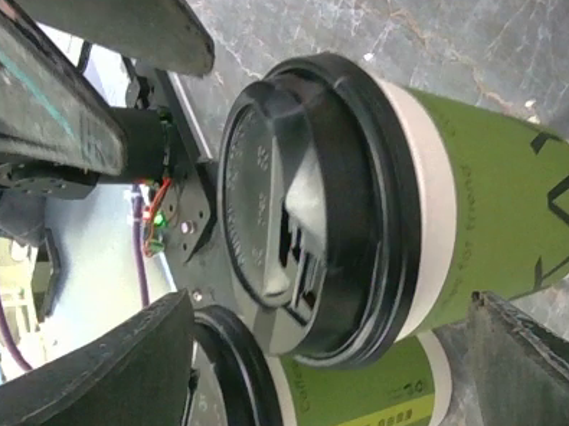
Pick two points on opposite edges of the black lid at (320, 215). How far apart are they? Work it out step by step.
Actual size ≈ 8.4 cm
Endpoints: (303, 60), (337, 364)
Size in pixels = √((337 − 303)² + (364 − 60)²) = 306 px
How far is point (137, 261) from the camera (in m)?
0.56
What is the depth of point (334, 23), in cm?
34.8
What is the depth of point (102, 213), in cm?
67.4
